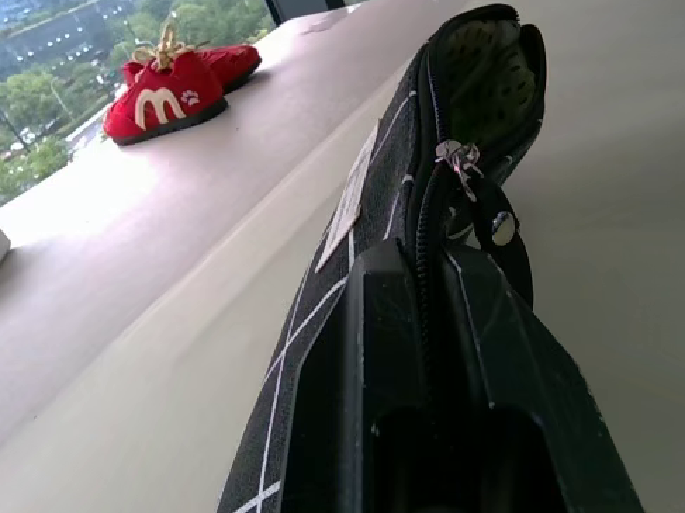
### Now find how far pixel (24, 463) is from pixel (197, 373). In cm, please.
7.0 cm

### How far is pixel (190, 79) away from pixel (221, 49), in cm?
8.0 cm

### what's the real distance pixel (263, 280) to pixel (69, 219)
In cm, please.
22.9 cm

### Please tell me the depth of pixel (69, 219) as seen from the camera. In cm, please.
41.2 cm

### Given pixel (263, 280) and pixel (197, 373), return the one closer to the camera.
pixel (197, 373)

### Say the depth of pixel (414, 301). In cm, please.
7.2 cm

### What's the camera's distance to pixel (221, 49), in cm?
53.3 cm

